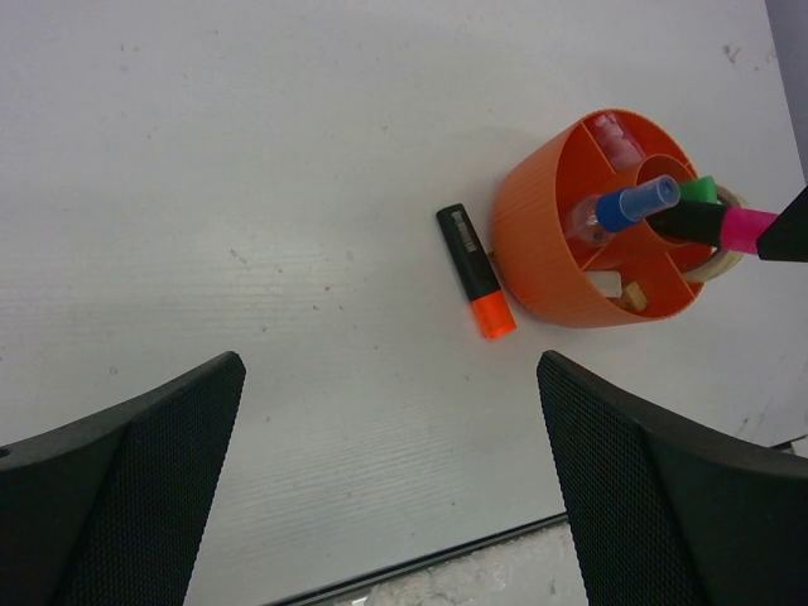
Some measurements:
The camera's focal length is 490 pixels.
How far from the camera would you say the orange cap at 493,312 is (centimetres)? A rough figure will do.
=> ~37 cm.
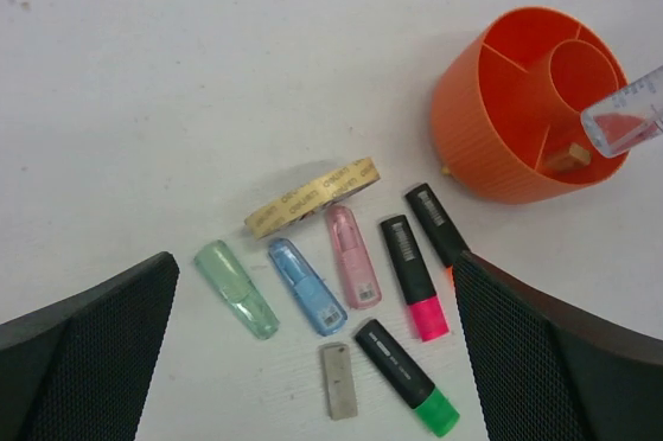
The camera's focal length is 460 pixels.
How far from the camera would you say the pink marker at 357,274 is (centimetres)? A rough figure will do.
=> ~37 cm.
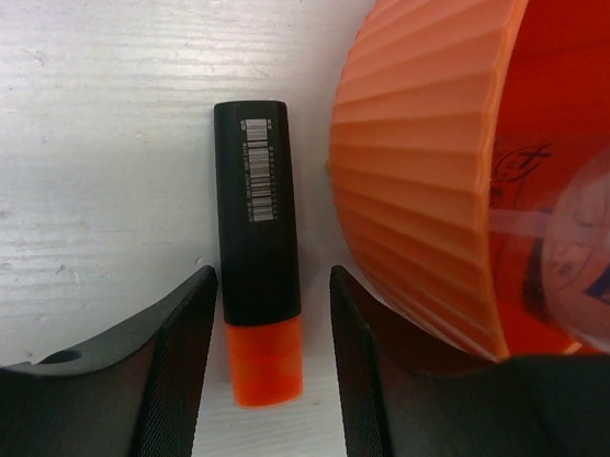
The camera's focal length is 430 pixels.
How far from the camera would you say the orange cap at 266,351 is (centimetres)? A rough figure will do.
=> ~14 cm.
